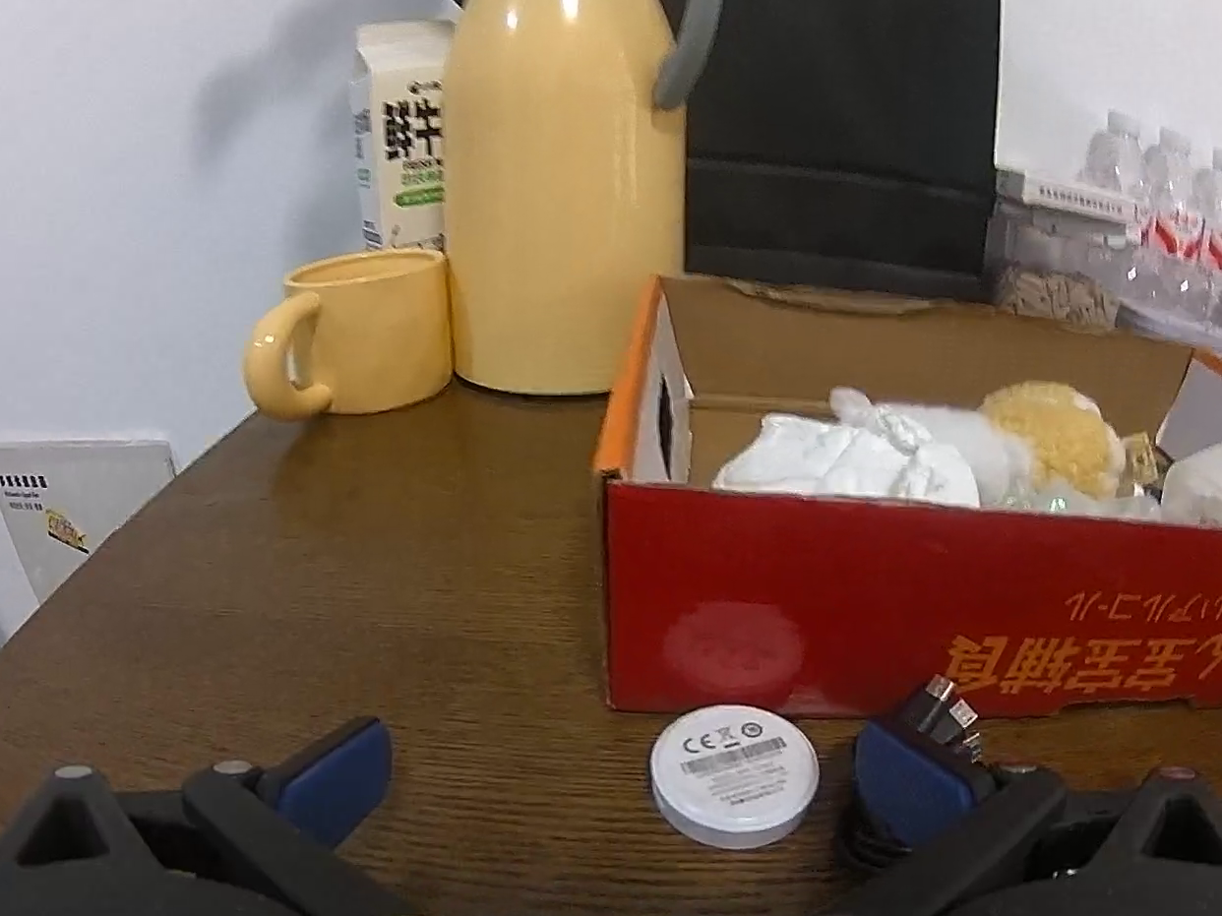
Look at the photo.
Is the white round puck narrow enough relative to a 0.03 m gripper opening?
Nope

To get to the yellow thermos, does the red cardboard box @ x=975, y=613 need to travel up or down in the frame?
Up

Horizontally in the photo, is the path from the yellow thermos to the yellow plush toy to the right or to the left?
Right

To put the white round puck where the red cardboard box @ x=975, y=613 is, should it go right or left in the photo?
Right

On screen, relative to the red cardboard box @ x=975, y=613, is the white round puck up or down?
Down

